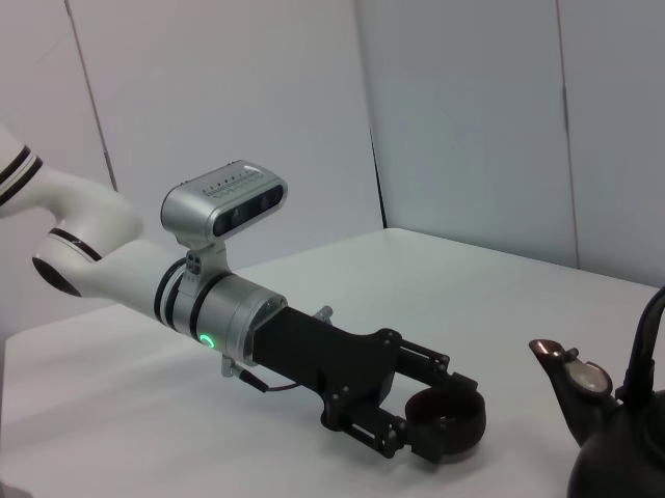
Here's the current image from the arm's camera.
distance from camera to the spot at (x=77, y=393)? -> 0.602 m
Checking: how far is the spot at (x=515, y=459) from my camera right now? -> 0.397 m
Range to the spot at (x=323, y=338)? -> 0.429 m
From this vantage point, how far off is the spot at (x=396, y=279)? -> 0.786 m
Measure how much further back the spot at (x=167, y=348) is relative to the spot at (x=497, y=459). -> 0.280 m
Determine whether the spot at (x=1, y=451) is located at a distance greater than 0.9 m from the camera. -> no
